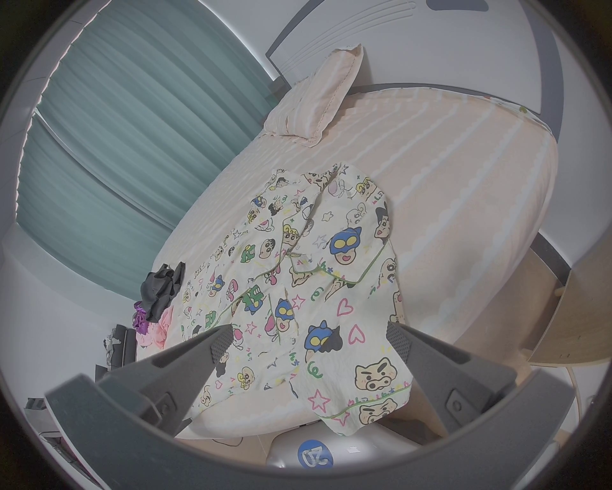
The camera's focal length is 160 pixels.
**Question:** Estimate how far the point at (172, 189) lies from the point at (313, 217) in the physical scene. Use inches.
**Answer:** 67.2 inches.

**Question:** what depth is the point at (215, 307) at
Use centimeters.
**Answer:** 34.7 centimeters.

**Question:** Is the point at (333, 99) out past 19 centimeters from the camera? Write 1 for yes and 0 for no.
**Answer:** 1

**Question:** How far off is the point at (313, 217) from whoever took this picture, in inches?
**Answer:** 12.2 inches.

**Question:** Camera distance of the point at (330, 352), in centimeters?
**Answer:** 17.3 centimeters.

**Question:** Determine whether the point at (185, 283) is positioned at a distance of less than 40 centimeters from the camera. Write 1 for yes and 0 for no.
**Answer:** 0

